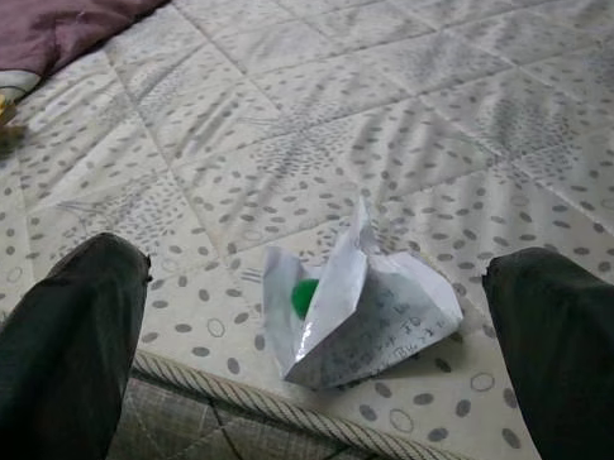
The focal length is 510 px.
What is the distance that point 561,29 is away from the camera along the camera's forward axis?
51.3 centimetres

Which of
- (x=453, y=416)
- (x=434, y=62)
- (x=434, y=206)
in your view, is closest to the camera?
(x=453, y=416)

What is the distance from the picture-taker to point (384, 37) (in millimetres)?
515

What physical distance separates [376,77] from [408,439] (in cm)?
32.0

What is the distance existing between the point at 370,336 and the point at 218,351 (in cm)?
7.6

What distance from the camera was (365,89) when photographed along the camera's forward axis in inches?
17.22

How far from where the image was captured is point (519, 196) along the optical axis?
0.33m

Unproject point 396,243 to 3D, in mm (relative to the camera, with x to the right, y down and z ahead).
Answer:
(51, 8, 302)

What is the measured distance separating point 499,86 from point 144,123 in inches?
11.45

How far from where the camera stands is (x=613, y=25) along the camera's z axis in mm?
514

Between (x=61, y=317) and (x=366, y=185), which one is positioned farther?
(x=366, y=185)

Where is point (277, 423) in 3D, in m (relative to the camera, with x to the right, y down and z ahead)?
(-0.013, 0.087, 0.229)

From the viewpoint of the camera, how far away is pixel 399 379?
0.24 m

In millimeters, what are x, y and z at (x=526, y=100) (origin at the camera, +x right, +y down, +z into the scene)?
(171, -101, 416)

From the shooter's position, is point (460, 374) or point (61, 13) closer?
point (460, 374)

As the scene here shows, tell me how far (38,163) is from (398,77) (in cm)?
30.1

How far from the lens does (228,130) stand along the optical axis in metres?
0.40

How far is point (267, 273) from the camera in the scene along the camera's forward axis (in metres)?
0.26

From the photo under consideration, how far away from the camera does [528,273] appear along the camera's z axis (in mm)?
90

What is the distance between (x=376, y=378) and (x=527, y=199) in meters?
0.16

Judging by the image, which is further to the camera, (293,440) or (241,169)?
(241,169)

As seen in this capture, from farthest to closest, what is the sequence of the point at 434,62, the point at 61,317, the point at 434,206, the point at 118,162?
1. the point at 434,62
2. the point at 118,162
3. the point at 434,206
4. the point at 61,317

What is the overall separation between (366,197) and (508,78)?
0.20m
